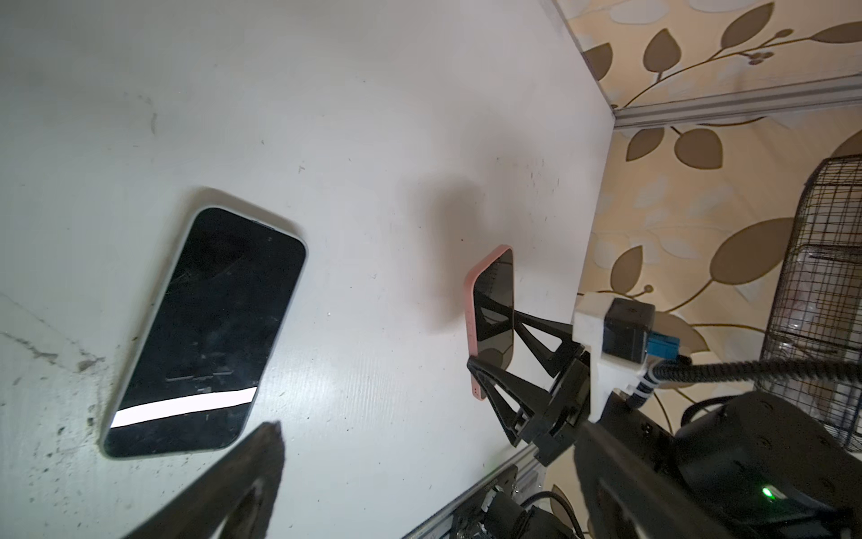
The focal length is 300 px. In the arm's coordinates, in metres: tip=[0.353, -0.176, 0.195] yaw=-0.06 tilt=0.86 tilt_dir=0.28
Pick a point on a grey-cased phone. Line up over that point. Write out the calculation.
Grey-cased phone: pixel (205, 331)
Going straight down, the gripper lands at: (250, 311)
Gap right in the picture ~ -0.026 m
Gap up in the picture ~ -0.007 m
Picture right, in the arm's axes = (cos(yaw), sin(yaw)) = (cos(-0.06), sin(-0.06)) = (0.998, -0.060)
Picture up, in the arm's axes = (-sin(yaw), cos(yaw)) = (0.060, 0.998)
Move = gap right * picture right + gap up * picture up = -0.026 * (0.998, -0.060) + (-0.007) * (0.060, 0.998) = (-0.026, -0.005) m
Target = tip + move = (0.353, -0.176) + (-0.026, -0.005) = (0.327, -0.181) m
Distance to move = sqrt((-0.026)**2 + (-0.005)**2) = 0.026 m
Lined up already (within 0.02 m)? 0.026 >= 0.02, so no
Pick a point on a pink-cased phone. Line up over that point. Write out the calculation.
Pink-cased phone: pixel (494, 288)
Going straight down, the gripper lands at: (250, 311)
Gap right in the picture ~ 0.189 m
Gap up in the picture ~ -0.010 m (as if seen from straight overhead; perspective puts the point's pixel above the landing spot)
Picture right, in the arm's axes = (cos(yaw), sin(yaw)) = (cos(-0.06), sin(-0.06)) = (0.998, -0.060)
Picture up, in the arm's axes = (-sin(yaw), cos(yaw)) = (0.060, 0.998)
Move = gap right * picture right + gap up * picture up = 0.189 * (0.998, -0.060) + (-0.010) * (0.060, 0.998) = (0.188, -0.021) m
Target = tip + move = (0.353, -0.176) + (0.188, -0.021) = (0.541, -0.197) m
Distance to move = sqrt(0.188**2 + (-0.021)**2) = 0.189 m
Lined up already (within 0.02 m)? 0.189 >= 0.02, so no
